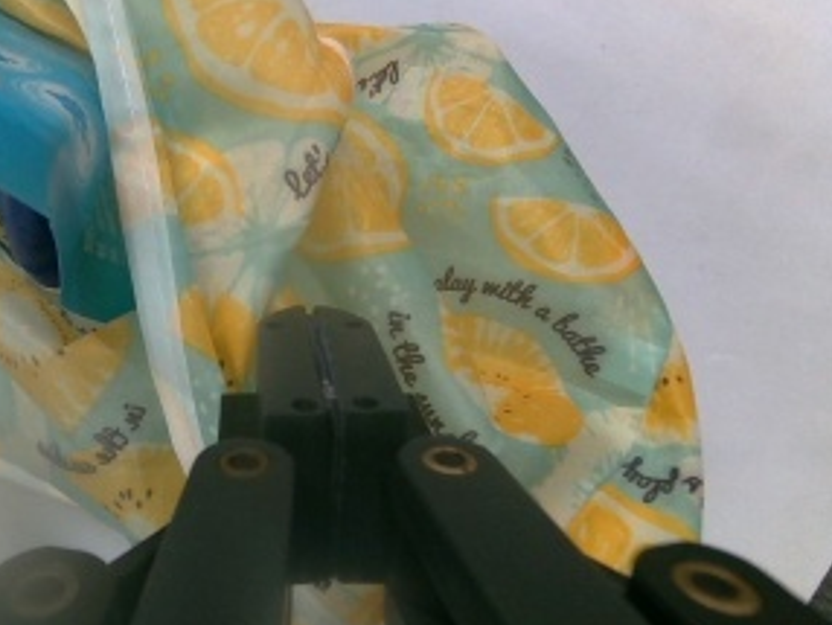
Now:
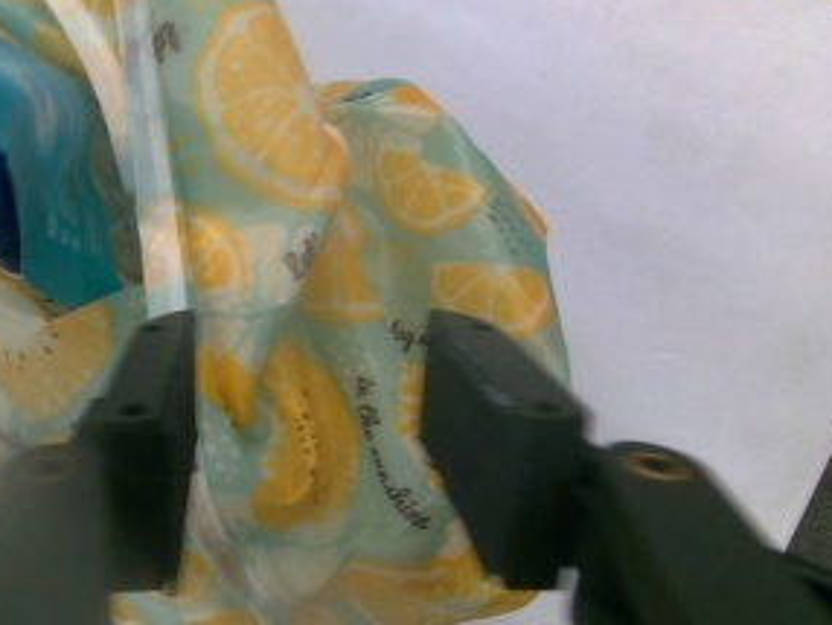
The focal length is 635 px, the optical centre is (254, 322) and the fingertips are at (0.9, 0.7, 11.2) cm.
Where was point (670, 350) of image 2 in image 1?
[724, 350]
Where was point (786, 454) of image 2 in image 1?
out of view
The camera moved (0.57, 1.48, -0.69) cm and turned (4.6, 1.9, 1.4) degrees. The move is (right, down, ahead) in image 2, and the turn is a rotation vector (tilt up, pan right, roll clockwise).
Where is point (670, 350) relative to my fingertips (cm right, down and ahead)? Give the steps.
In image 1: (724, 350)
Lens distortion: small
Without the rotation = (724, 350) rotated by (-4.6, -1.9, -1.4) degrees = (696, 389)
Parallax in y = 389 - 350 = 39 px
Pixels from centre = 389 - 322 = 67 px
Depth = (focal length * move down - pixels from centre * move ahead) / parallax = (635 * 1.48 - 67 * (-0.69)) / 39 = (939.8 - (-46.23)) / 39 = 986.03 / 39 = 25.3 cm
Right of the camera = (x - centre x) * depth / focal length = (670 - 254) * 25.3 / 635 = 16.6 cm
Down from the camera = (y - centre y) * depth / focal length = (350 - 322) * 25.3 / 635 = 1.1 cm
Offset = (right, down, depth) - fingertips = (16.6, 1.1, 25.3) - (0.9, 0.7, 11.2) = (15.7, 0.4, 14.1) cm
Between the fingers? no
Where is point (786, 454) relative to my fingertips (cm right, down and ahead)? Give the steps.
In image 1: out of view, so can't triangulate
Depth ~ 23.2 cm
Right of the camera ~ 19.7 cm
Down from the camera ~ 4.9 cm
Offset = (right, down, depth) - fingertips = (19.7, 4.9, 23.2) - (0.9, 0.7, 11.2) = (18.8, 4.2, 12.0) cm
Between the fingers? no
